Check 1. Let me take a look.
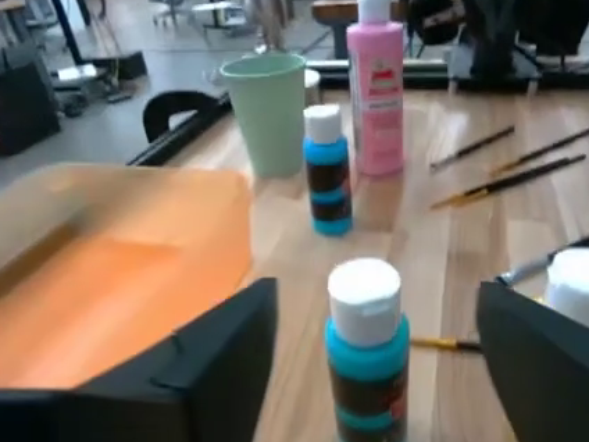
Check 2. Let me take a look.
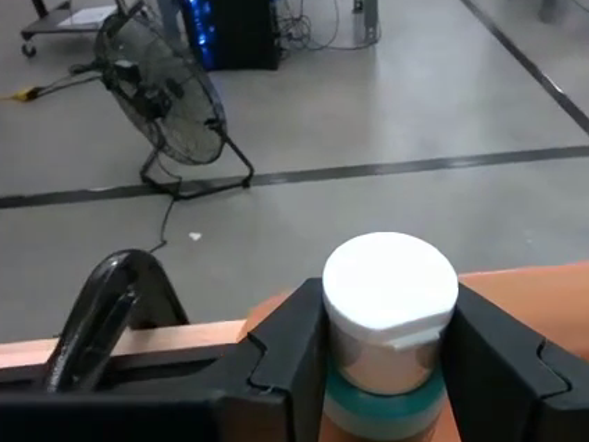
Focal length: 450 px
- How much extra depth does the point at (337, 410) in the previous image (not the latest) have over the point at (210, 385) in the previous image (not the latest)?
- approximately 11.5 centimetres
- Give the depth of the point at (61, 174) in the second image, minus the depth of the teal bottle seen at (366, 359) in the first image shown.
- 173.4 centimetres
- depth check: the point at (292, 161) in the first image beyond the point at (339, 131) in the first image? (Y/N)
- Y
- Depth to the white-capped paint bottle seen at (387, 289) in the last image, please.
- approximately 8.4 centimetres
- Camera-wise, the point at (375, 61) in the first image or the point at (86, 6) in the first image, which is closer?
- the point at (375, 61) in the first image
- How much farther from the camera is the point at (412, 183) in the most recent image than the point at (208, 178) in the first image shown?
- 132.4 centimetres
